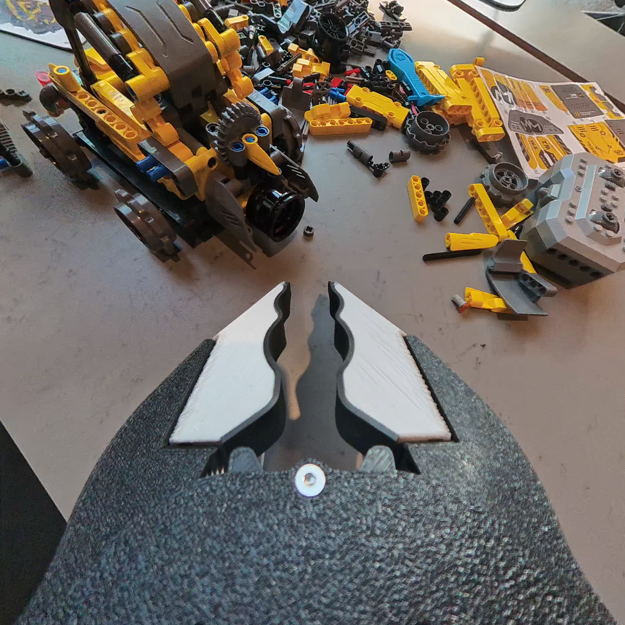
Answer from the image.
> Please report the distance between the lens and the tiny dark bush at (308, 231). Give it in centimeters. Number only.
18.9
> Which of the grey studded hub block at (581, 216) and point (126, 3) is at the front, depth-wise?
point (126, 3)
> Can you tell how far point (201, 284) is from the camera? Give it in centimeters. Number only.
16.6
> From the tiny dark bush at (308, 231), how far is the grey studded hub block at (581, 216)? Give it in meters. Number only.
0.184
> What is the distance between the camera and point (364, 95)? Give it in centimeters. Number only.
23.7
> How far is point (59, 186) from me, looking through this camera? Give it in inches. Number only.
7.0
